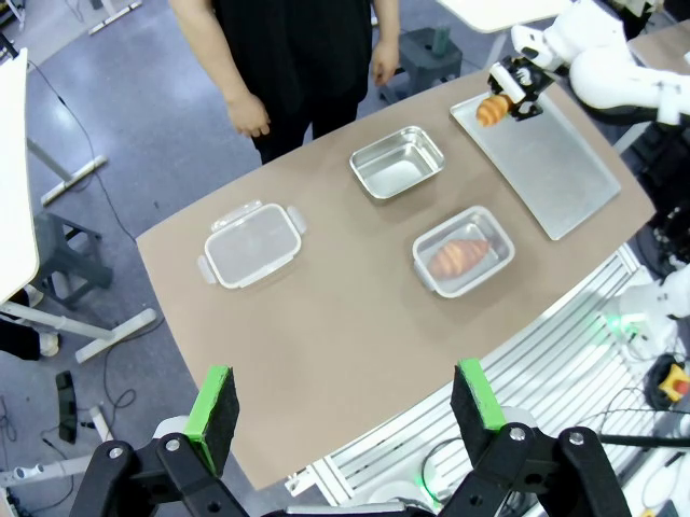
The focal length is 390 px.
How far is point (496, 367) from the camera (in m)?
0.85
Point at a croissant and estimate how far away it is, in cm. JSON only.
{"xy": [458, 255], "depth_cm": 76.6}
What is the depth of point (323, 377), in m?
0.72
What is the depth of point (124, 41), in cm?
221.3
